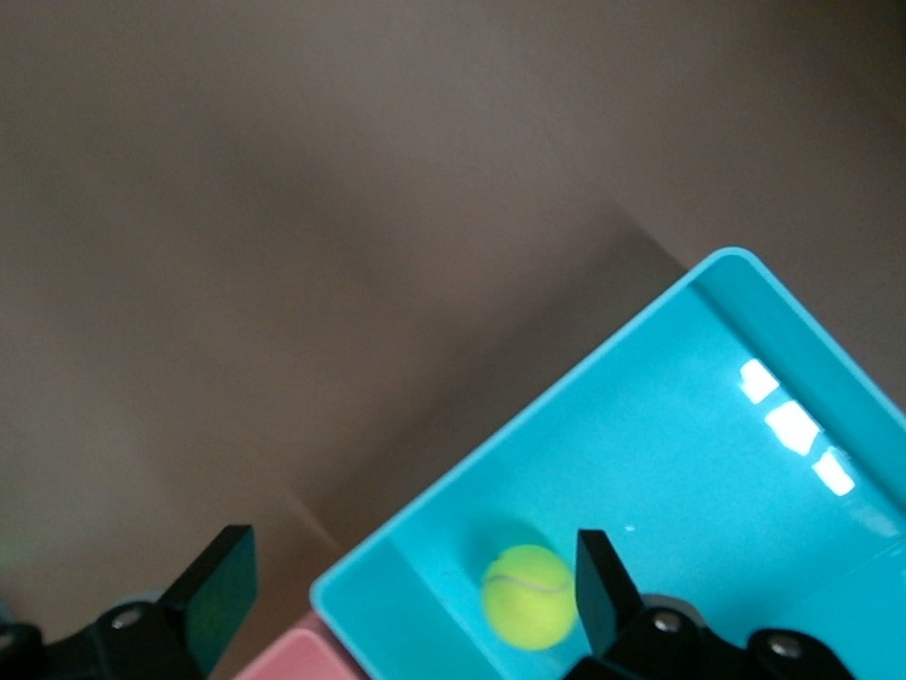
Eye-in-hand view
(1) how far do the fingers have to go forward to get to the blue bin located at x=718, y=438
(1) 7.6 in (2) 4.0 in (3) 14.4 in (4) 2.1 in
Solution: 1
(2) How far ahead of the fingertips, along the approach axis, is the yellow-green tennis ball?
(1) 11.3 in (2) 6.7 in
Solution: 2
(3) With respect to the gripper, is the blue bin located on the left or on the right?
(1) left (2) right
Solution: 2
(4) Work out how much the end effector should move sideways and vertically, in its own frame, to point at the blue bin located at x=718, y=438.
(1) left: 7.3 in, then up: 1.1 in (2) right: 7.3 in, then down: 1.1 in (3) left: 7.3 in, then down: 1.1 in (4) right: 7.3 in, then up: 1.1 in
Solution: 2
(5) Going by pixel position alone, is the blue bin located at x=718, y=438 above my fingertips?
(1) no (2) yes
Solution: 2
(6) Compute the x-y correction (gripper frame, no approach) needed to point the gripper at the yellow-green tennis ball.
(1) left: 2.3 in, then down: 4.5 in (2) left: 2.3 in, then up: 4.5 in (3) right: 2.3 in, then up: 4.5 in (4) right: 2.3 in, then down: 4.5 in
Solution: 4
